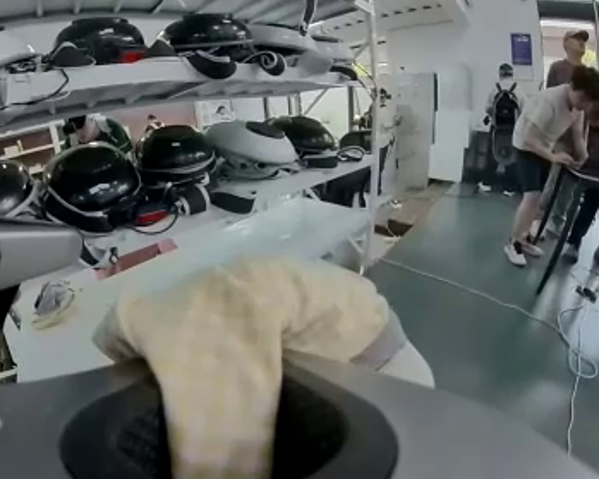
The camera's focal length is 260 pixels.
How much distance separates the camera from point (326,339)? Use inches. around 4.5 inches
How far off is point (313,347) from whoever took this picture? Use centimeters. around 11.1 centimeters
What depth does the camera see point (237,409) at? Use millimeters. around 80 millimeters
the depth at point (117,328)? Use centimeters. around 8.4 centimeters
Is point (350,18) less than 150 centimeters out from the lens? no
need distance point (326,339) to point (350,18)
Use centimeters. around 515.0 centimeters
